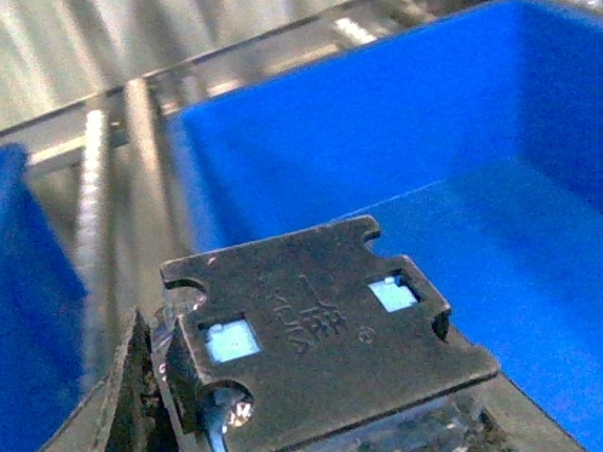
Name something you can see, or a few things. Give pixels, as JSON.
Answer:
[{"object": "roller rail", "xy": [91, 204]}]

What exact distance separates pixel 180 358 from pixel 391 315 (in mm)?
29

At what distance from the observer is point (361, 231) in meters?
0.094

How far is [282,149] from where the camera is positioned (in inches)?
21.18

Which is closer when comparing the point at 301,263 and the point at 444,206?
the point at 301,263

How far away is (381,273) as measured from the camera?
8.7 centimetres

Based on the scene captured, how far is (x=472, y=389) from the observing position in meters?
0.073

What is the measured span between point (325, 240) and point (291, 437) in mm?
34

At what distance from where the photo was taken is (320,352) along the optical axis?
7.5 centimetres

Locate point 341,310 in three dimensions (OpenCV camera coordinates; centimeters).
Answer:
(0.5, 1.2, 8.1)

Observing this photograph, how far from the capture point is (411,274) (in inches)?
3.41

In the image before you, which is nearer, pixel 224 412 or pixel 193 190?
pixel 224 412

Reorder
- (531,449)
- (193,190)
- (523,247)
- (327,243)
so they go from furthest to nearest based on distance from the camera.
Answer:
(523,247)
(193,190)
(327,243)
(531,449)

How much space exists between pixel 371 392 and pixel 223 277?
0.027m

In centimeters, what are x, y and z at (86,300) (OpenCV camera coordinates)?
(-21.1, 7.3, 54.6)

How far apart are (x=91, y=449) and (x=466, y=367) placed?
4.6 centimetres

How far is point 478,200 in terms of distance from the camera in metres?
0.566

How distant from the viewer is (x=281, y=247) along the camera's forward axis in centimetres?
9.0
